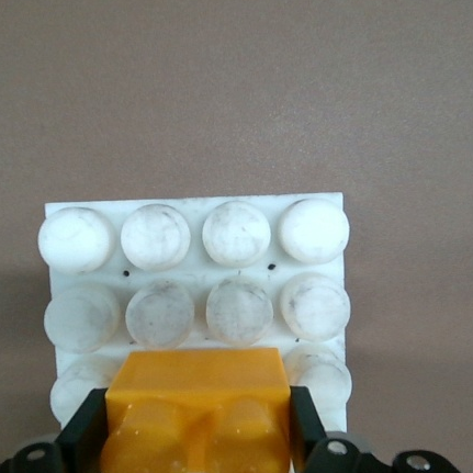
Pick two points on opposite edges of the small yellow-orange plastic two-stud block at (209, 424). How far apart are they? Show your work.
Real size ~ 6.0 cm
Opposite edges: (108, 427), (290, 423)
Apparent size = sqrt((290 - 108)**2 + (427 - 423)**2) = 182 px
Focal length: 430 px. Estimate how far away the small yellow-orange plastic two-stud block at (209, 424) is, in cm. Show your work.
Depth = focal length * real size / apparent size = 430 * 6.0 / 182 = 14.2 cm
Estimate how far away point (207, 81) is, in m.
0.184
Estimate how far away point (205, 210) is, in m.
0.182
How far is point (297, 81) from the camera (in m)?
0.186
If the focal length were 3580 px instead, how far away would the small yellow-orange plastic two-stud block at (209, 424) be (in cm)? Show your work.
Depth = focal length * real size / apparent size = 3580 * 6.0 / 182 = 118.0 cm
